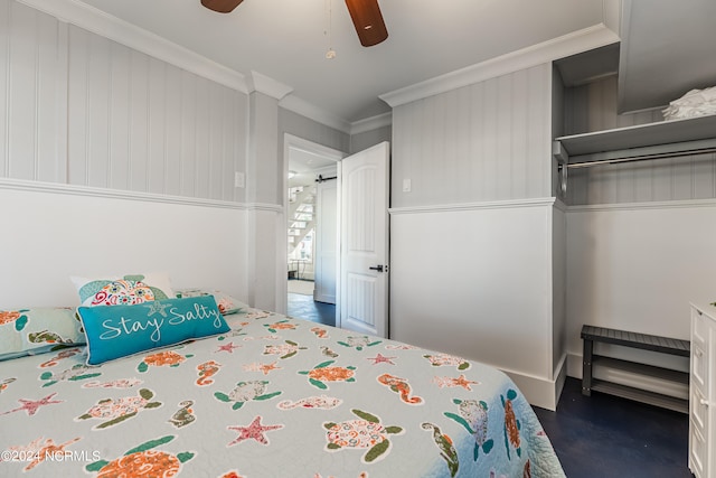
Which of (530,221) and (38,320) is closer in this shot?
(38,320)

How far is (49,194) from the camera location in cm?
171

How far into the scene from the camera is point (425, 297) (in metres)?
2.69

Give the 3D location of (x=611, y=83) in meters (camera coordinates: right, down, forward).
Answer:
(1.88, -1.15, 2.36)

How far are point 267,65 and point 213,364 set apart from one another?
7.08ft

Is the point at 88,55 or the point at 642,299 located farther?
the point at 642,299

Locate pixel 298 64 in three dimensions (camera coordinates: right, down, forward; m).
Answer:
(-0.45, -1.31, 2.39)

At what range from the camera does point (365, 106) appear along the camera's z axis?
3.13 meters

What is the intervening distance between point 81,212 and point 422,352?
2.00 metres

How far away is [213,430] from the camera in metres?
0.79

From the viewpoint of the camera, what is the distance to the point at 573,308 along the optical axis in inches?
101

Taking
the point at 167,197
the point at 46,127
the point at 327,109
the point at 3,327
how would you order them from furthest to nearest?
the point at 327,109
the point at 167,197
the point at 46,127
the point at 3,327

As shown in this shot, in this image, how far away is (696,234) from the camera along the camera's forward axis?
83.7 inches

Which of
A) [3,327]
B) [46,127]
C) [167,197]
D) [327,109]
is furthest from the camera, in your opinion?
[327,109]

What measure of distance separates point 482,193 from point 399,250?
33.4 inches

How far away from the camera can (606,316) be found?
243 centimetres

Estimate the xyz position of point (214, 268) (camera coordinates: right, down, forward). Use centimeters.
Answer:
(-109, 22, 241)

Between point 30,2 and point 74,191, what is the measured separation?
979mm

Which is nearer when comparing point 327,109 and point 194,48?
point 194,48

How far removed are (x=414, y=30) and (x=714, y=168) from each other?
6.96 ft

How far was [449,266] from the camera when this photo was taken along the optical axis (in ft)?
8.38

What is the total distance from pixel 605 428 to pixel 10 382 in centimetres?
281

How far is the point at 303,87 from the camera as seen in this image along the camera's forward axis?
2.75 metres
